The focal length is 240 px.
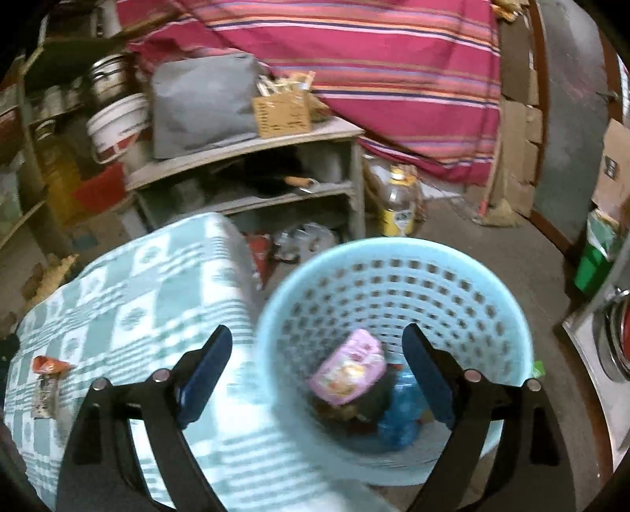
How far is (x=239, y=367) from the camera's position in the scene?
0.629ft

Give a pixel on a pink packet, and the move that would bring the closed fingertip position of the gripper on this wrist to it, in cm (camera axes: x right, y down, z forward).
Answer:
[349,372], offset (4.2, 11.2, 16.0)

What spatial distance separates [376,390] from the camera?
0.279 m

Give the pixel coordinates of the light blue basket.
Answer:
(394, 252)

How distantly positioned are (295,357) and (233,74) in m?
0.752

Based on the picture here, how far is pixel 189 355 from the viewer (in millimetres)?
83

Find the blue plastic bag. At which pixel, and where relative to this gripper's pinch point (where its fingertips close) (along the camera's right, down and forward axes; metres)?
(402,414), offset (0.107, 0.159, 0.117)

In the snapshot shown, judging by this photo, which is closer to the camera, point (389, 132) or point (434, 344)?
point (434, 344)

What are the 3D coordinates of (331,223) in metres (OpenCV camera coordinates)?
(0.064, -0.149, 1.005)

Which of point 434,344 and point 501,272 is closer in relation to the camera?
point 434,344

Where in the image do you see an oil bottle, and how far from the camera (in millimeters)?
(400,205), 969 millimeters

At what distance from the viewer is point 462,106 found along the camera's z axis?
86.4 cm

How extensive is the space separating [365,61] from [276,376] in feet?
3.534

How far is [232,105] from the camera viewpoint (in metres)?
0.596

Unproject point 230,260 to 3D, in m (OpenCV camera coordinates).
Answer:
(-0.122, 0.002, 0.334)

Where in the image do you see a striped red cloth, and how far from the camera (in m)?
[374, 59], 0.725 m

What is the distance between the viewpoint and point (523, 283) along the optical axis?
0.772 meters

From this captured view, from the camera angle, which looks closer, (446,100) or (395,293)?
(395,293)

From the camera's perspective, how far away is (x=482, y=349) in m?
0.214

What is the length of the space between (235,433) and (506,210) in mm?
1529

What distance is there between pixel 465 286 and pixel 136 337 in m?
0.404

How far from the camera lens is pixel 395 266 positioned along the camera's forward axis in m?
0.289
